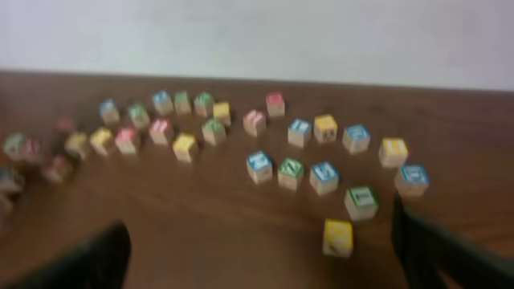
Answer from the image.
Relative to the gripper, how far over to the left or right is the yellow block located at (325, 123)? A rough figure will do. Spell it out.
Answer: one hundred eighteen millimetres right
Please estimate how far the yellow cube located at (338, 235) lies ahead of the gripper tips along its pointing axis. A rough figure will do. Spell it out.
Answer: one hundred sixty-four millimetres
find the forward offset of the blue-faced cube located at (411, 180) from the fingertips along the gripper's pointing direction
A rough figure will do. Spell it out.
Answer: two hundred twenty-eight millimetres
